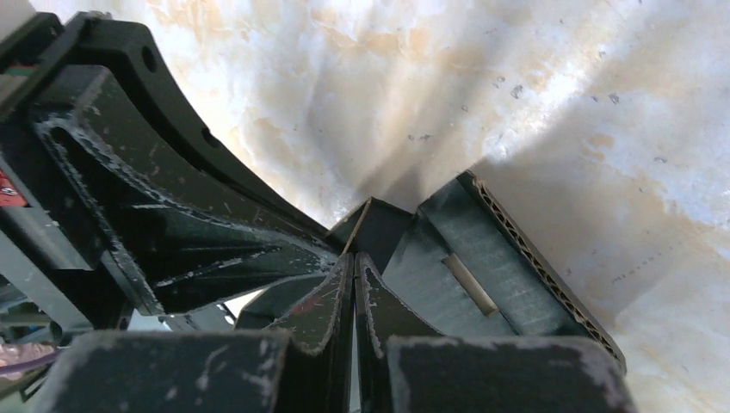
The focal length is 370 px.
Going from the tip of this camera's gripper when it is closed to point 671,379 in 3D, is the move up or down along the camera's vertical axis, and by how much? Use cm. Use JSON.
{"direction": "down", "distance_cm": 3.8}

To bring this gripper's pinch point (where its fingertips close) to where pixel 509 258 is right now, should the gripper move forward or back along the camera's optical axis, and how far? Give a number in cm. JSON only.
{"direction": "back", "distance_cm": 2.1}

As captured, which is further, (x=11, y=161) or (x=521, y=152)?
(x=521, y=152)

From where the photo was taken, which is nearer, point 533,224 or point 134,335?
point 134,335

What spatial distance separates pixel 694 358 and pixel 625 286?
0.03m

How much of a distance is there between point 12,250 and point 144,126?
46mm

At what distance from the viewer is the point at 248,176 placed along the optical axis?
14.5cm

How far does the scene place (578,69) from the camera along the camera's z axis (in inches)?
4.43

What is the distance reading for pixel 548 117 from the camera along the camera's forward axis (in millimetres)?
122

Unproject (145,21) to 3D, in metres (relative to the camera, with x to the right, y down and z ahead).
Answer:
(-0.149, -0.127, 0.249)

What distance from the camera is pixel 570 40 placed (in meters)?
0.11

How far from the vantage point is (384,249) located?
14.7cm

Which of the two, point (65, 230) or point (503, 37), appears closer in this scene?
point (65, 230)

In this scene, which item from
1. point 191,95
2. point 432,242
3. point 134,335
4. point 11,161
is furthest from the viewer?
point 191,95

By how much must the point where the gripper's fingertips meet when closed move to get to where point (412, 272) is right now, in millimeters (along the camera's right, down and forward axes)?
(26, 9, 25)

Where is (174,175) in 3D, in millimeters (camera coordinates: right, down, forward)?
(-58, -10, 113)

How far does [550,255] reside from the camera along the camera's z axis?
13.6cm

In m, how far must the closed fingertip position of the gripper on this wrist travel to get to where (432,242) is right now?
0.04

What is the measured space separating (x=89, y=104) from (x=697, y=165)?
0.16 m

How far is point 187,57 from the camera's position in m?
0.23

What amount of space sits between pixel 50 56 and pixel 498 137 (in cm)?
13.5

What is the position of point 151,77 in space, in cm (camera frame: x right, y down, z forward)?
(-6.6, -4.1, 11.3)

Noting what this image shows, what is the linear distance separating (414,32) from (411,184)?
0.199 ft

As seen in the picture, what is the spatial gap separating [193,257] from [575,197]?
0.14m

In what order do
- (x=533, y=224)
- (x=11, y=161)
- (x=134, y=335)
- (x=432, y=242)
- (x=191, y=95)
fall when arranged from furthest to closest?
(x=191, y=95), (x=432, y=242), (x=533, y=224), (x=11, y=161), (x=134, y=335)

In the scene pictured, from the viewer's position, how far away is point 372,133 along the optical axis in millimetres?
167

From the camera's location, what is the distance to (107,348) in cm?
3.2
